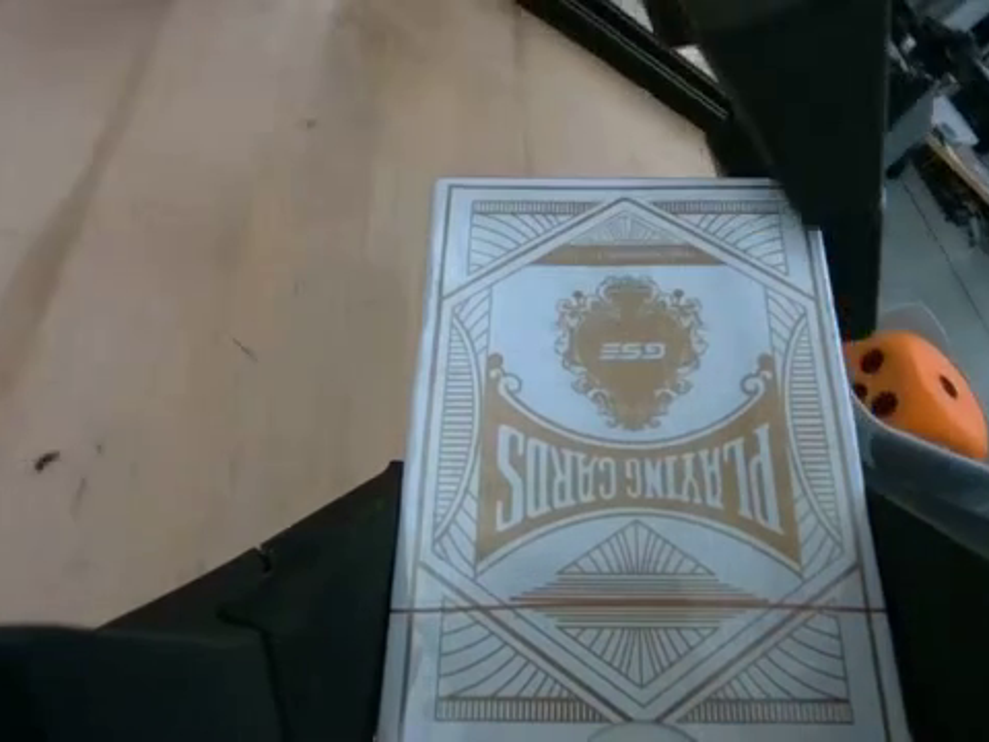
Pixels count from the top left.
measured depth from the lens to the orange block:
15.2 inches
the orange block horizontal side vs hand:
right
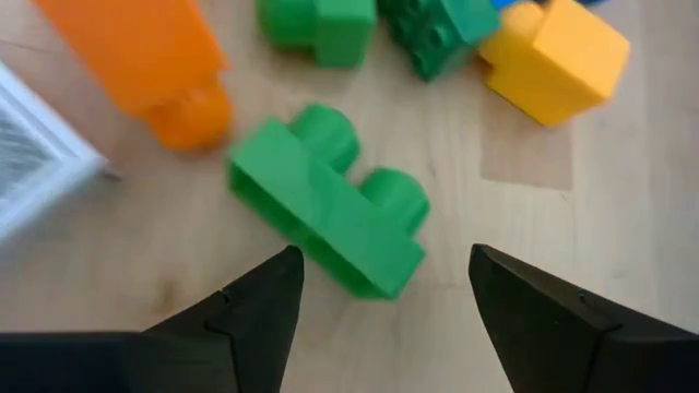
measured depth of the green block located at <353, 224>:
4.1 inches
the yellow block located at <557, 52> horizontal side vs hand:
right
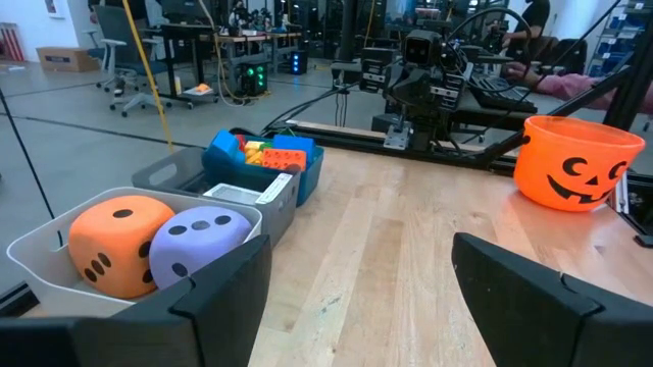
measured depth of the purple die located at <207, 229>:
12.6 inches
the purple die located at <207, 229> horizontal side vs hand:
left
